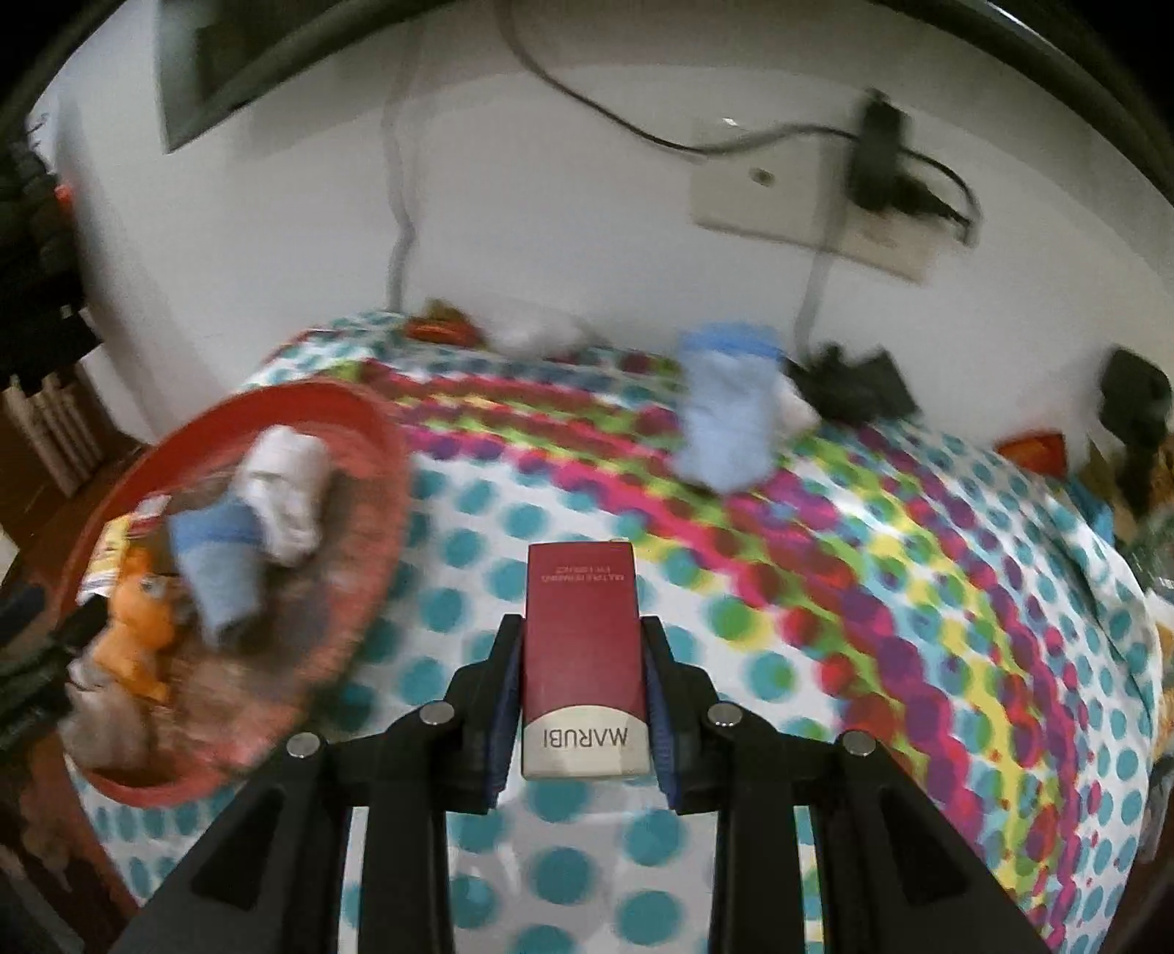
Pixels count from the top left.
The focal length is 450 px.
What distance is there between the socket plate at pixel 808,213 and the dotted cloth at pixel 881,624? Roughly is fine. about 254 mm
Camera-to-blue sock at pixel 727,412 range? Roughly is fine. about 229 mm
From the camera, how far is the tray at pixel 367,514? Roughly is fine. about 248 mm
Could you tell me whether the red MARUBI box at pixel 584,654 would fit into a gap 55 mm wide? yes
